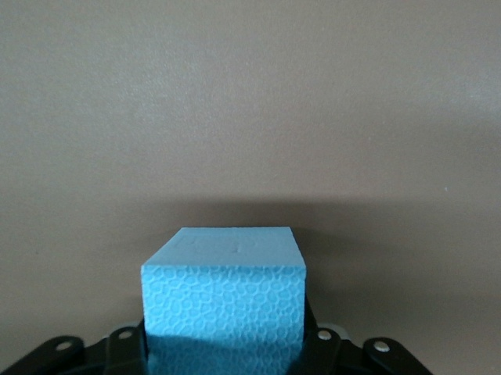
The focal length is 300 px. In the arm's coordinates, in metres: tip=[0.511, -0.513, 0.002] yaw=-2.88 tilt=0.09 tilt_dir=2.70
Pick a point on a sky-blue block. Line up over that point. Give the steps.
Sky-blue block: at (223, 293)
Where the gripper would land: (233, 301)
Offset right in the picture ≈ -0.003 m
Offset up in the picture ≈ 0.034 m
Picture right, in the arm's axes = (cos(yaw), sin(yaw)) = (cos(-2.88), sin(-2.88)) = (-0.966, -0.259)
Picture up, in the arm's axes = (-sin(yaw), cos(yaw)) = (0.259, -0.966)
Move = offset right · picture right + offset up · picture up = -0.003 · (-0.966, -0.259) + 0.034 · (0.259, -0.966) = (0.012, -0.032) m
Target = tip + move = (0.511, -0.513) + (0.012, -0.032) = (0.523, -0.545) m
Distance to move = √(0.012² + (-0.032)²) = 0.034 m
Lined up to begin with (within 0.02 m)? 0.034 ≥ 0.02, so no
